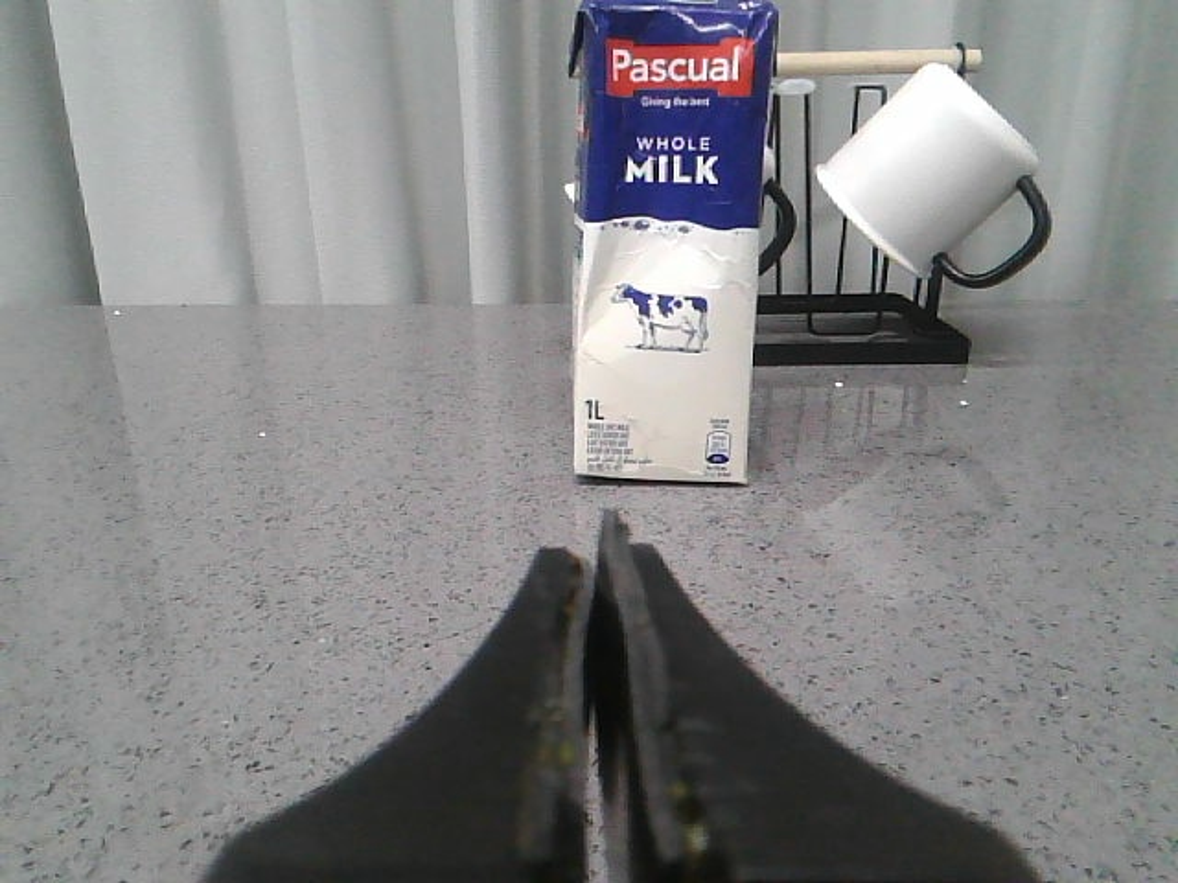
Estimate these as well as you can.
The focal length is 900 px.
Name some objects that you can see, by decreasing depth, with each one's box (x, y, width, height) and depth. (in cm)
black mug rack: [755, 83, 296, 283]; 59.8 cm
white mug: [815, 64, 236, 223]; 49.0 cm
blue white milk carton: [572, 0, 205, 484]; 34.1 cm

